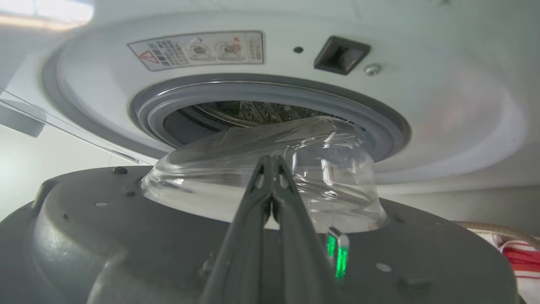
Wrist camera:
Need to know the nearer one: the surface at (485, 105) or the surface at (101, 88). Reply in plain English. the surface at (485, 105)
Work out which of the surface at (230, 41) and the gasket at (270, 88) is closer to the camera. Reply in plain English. That's the surface at (230, 41).
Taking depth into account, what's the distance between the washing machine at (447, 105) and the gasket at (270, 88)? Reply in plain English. The distance is about 121 millimetres.
